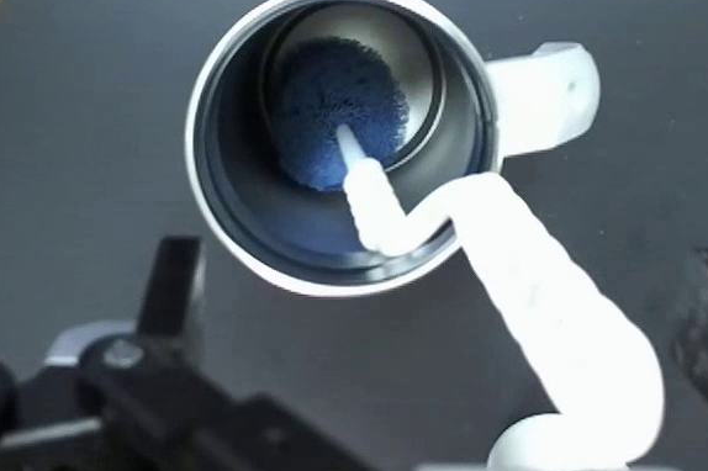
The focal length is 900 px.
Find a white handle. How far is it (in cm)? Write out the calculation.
Location: (548, 80)
Edge pixels: (539, 48), (555, 145)
Size in pixels = √((555 - 539)² + (145 - 48)²) = 98 px
Actual size ≈ 2.7 cm
Depth = focal length · actual size / size in pixels = 900 · 2.7 / 98 = 24.8 cm
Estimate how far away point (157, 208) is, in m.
0.49
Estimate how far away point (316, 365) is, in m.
0.49
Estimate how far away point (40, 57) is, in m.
0.48
